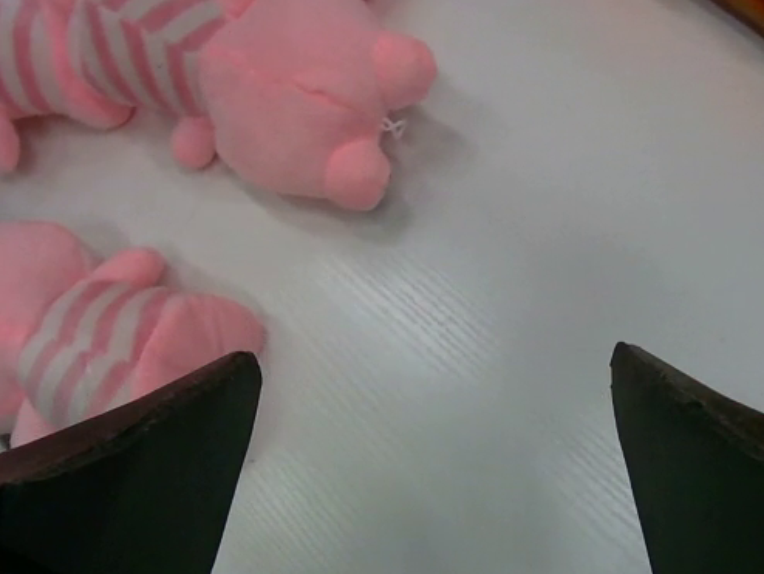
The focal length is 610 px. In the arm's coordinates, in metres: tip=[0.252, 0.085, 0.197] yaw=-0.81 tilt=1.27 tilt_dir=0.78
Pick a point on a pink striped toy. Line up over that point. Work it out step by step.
Pink striped toy: pixel (65, 336)
Where the gripper would land: (471, 453)
Error right in the image ≈ -0.181 m
Error up in the image ≈ 0.046 m
Image right, in the arm's axes = (cos(yaw), sin(yaw)) = (cos(-0.81), sin(-0.81)) = (0.689, -0.724)
Image up, in the arm's axes = (-sin(yaw), cos(yaw)) = (0.724, 0.689)
Move = error right × image right + error up × image up = -0.181 × (0.689, -0.724) + 0.046 × (0.724, 0.689) = (-0.091, 0.163) m
Goal = tip + move = (0.252, 0.085) + (-0.091, 0.163) = (0.161, 0.248) m
Distance to move = √((-0.091)² + 0.163²) = 0.187 m
Lined up before the move (within 0.02 m)? 0.187 ≥ 0.02, so no
